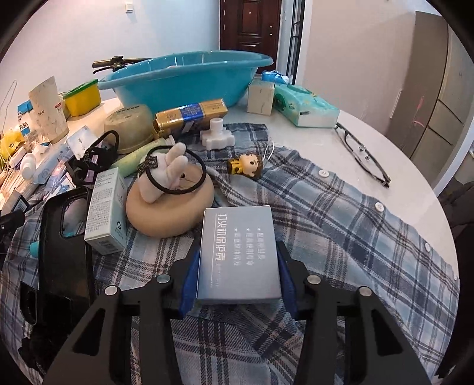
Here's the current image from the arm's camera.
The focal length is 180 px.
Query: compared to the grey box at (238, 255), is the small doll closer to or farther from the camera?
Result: Farther.
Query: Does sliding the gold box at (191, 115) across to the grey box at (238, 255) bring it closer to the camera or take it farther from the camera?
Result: Closer.
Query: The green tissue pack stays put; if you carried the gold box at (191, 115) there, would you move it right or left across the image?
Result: Right.
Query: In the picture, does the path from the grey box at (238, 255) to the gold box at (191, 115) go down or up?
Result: Up.
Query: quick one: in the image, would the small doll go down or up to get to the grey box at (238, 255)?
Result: Down.
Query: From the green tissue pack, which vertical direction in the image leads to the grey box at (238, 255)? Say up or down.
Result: Down.
